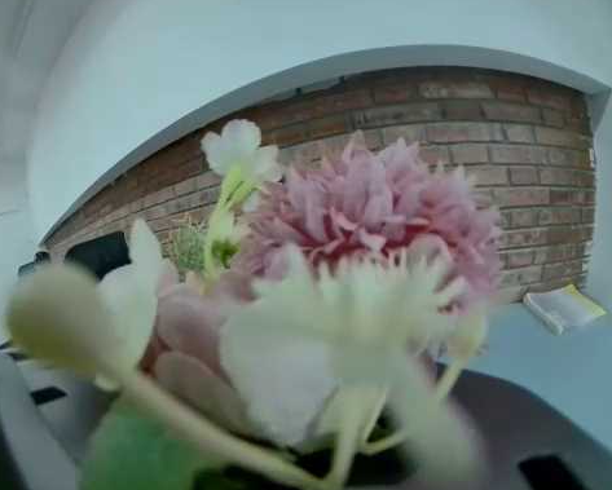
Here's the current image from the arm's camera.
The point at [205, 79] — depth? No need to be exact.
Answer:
approximately 38 cm
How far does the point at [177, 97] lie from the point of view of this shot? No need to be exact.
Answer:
approximately 40 cm
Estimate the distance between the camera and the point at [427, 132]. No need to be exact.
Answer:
approximately 43 cm
